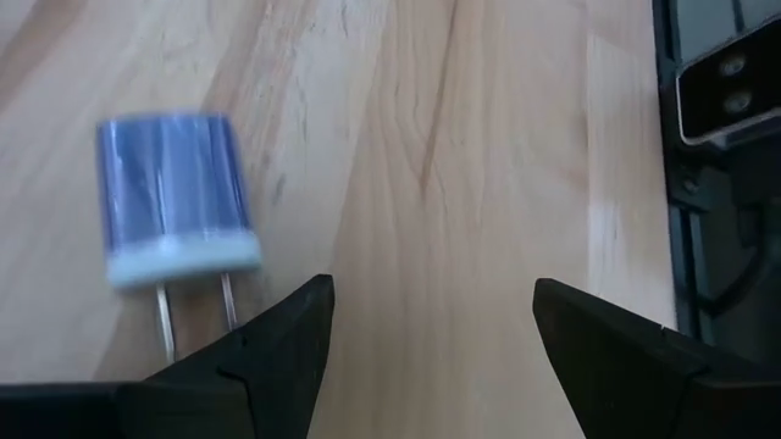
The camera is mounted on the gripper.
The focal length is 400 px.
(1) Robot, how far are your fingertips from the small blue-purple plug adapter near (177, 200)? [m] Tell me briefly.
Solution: 0.066 m from the fingertips.
